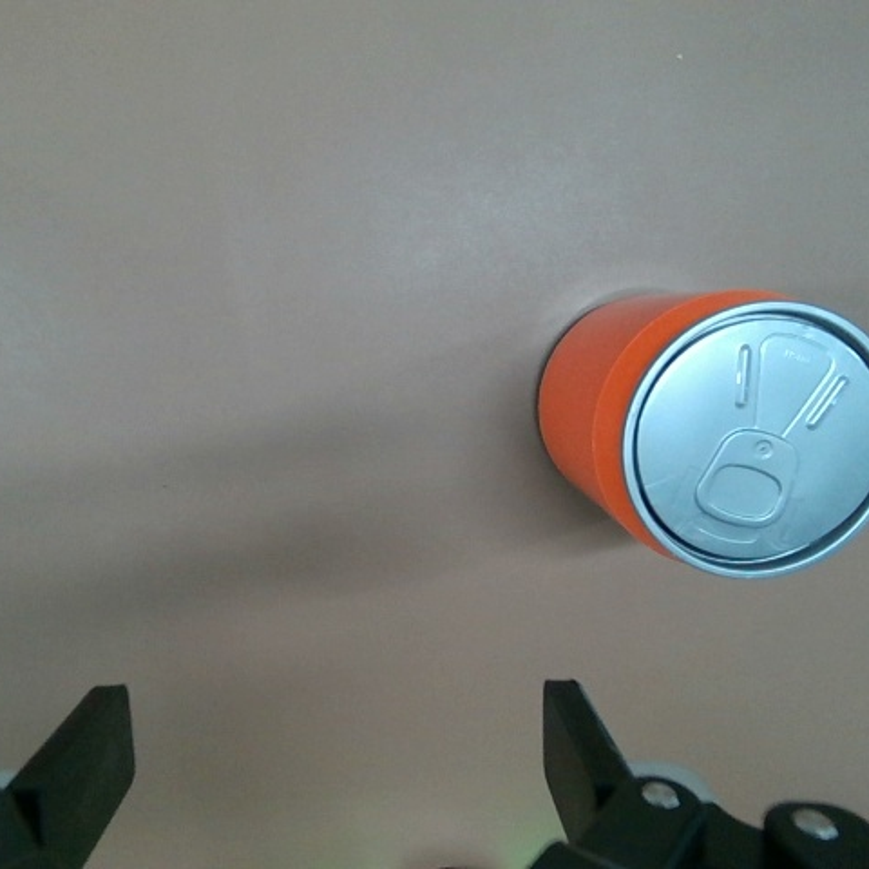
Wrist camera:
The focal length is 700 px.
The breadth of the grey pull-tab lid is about 6.4 inches.
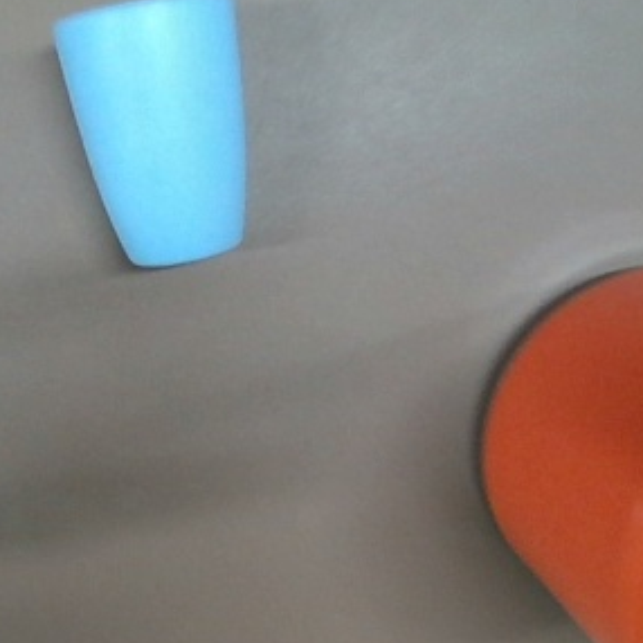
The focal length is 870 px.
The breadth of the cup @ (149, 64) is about 2.7 inches.
